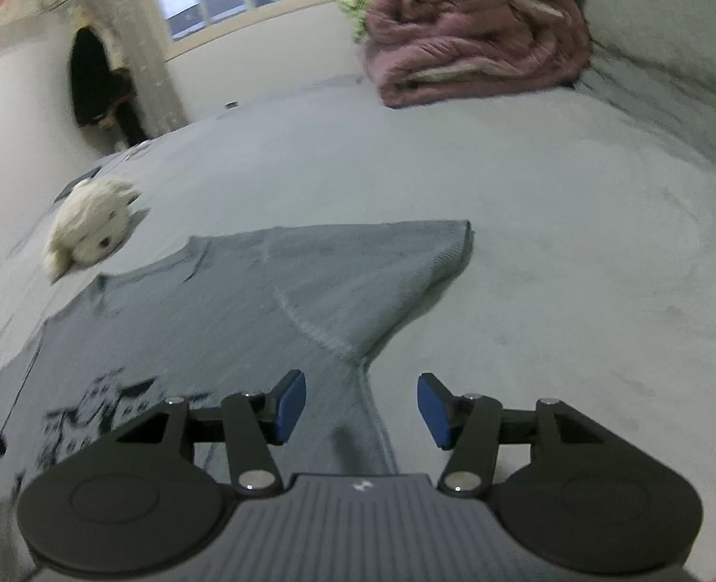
Range to pixel (209, 389)? Roughly is fine. -> About 22 cm
From where this photo was taken, how far away is pixel (308, 55)? Roughly is fine. -> About 184 cm
How far is pixel (68, 262) from me, looking through this camera? Roughly is fine. -> About 47 cm
Looking at this photo, what's the depth of pixel (314, 49)? Roughly is fine. -> About 181 cm
does pixel (635, 218) exceed 20 cm in distance from the camera -> Yes
How far off is pixel (306, 166) from whoever took this picture? Roughly is fine. -> About 49 cm
At what distance from the camera does pixel (448, 187) appear? Roughly is fine. -> About 35 cm
How distant is pixel (448, 187) from pixel (209, 389)? Roughly is fine. -> About 29 cm
